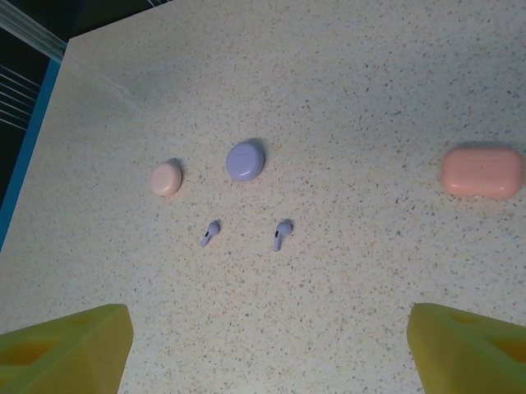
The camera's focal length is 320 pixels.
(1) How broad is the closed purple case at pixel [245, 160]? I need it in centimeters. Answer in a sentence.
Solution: Edge to edge, the closed purple case at pixel [245, 160] spans 4.8 centimetres.
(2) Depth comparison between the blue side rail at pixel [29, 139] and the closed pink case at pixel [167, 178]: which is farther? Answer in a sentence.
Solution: Of the pair the blue side rail at pixel [29, 139] and the closed pink case at pixel [167, 178], the one farther out is the blue side rail.
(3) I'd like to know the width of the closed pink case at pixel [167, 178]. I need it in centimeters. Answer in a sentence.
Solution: The closed pink case at pixel [167, 178] measures 4.8 centimetres across.
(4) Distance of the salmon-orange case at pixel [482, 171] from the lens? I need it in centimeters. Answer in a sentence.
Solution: The photo places the salmon-orange case at pixel [482, 171] at a depth of 27.0 centimetres.
